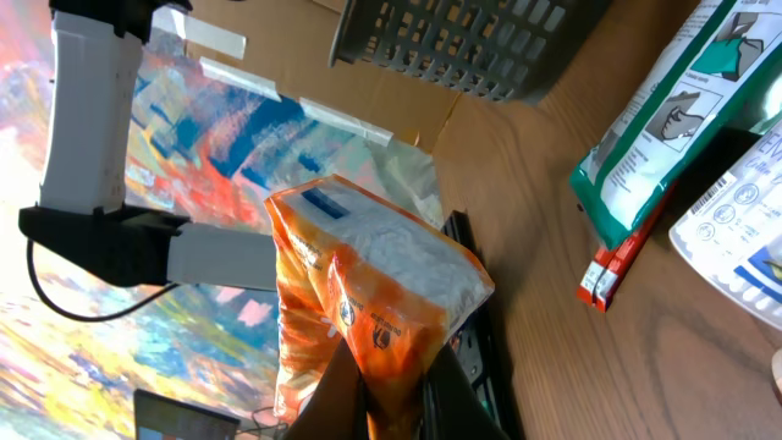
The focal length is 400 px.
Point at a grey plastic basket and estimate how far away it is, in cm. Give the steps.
Pixel: (493, 48)
Endpoints: (331, 50), (576, 50)
Size in pixels = 576 − 331 = 245 px
True size ≈ 29.7 cm
Distance = focal length × true size ÷ size in pixels = 400 × 29.7 ÷ 245 = 48.5 cm
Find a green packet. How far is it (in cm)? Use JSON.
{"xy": [717, 61], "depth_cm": 25.1}
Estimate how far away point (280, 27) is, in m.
0.830
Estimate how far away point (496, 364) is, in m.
0.414
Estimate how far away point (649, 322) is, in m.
0.274
